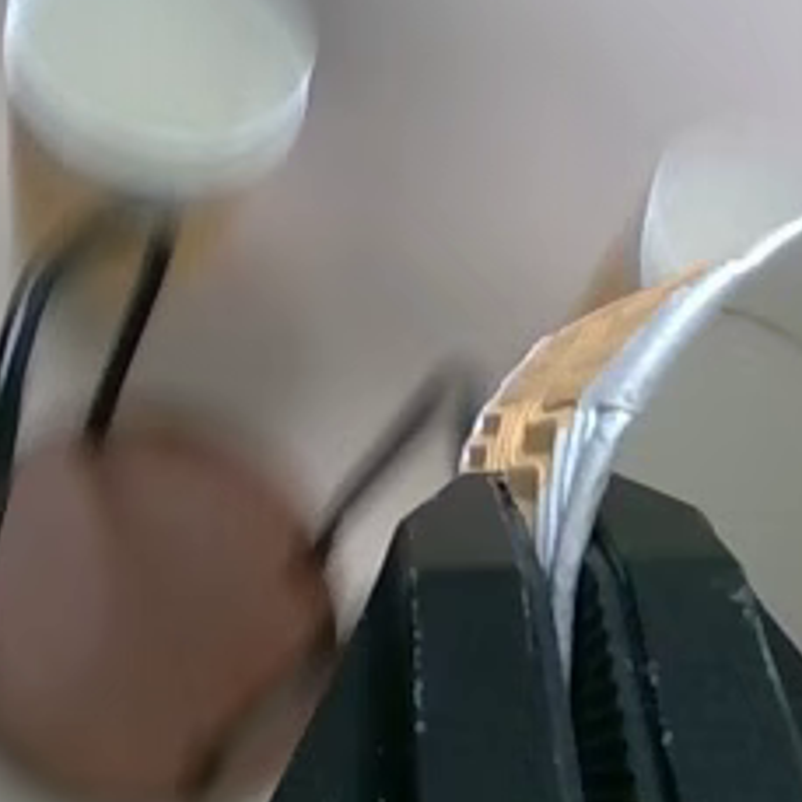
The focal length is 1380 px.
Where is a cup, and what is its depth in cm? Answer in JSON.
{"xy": [155, 29], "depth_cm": 34.3}
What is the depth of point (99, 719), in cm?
33.1
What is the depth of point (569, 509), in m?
0.079
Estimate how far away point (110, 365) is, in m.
0.371
